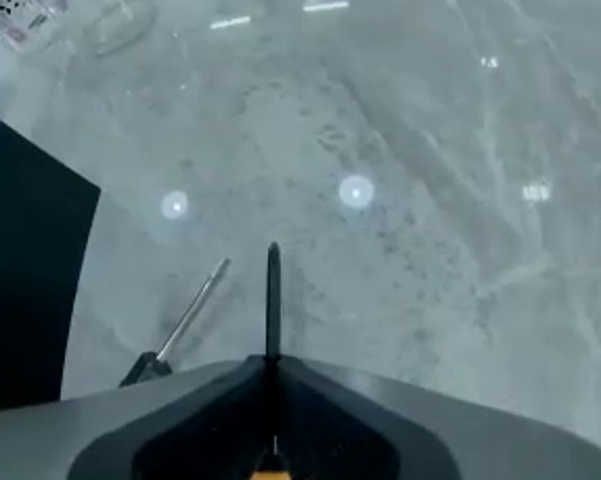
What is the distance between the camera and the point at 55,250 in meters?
0.123

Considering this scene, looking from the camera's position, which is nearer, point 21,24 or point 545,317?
point 545,317

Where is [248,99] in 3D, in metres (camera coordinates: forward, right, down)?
(0.153, -0.027, -0.073)

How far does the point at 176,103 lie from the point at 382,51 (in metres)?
0.118

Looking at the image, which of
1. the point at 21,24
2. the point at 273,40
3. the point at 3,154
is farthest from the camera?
the point at 21,24

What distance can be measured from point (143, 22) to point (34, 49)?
141mm

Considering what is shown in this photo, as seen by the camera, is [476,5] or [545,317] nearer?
[545,317]

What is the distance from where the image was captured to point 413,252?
11.9cm

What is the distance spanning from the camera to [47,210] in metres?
0.117

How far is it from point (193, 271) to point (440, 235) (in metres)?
0.102

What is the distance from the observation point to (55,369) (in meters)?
0.120

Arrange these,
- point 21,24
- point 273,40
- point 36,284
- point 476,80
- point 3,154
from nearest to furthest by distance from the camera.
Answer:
point 3,154 < point 36,284 < point 476,80 < point 273,40 < point 21,24

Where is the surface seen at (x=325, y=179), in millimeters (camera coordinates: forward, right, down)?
(133, 11, -26)

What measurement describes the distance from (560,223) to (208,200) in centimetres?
15.3

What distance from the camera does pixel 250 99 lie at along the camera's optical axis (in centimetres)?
15.3

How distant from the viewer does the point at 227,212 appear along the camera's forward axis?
136mm

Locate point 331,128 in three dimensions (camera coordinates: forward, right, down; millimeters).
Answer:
(140, 15, -51)

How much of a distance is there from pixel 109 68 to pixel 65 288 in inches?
6.40

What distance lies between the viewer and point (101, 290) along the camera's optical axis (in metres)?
0.135

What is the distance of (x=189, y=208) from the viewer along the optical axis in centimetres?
14.0

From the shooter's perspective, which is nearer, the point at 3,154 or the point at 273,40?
the point at 3,154

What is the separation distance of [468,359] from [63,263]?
17.6 cm

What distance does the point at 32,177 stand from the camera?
0.352 feet
